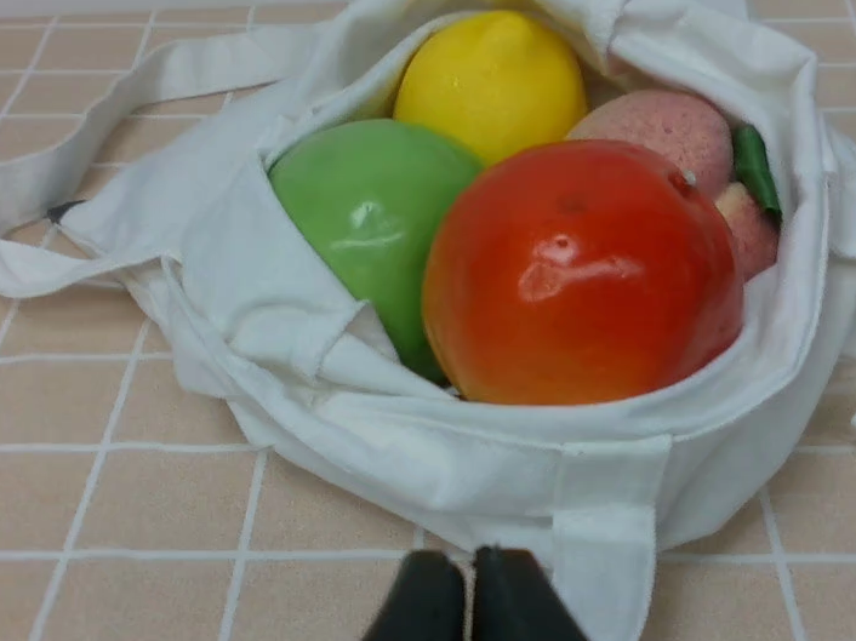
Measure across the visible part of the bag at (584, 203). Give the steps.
Actual span ≈ 17.9 cm
Opposite edges: (303, 467), (770, 30)
Apparent span = √((770 − 303)² + (467 − 30)²) = 640 px
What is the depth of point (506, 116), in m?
0.336
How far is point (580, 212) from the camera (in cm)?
24.5
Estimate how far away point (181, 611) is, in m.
0.285
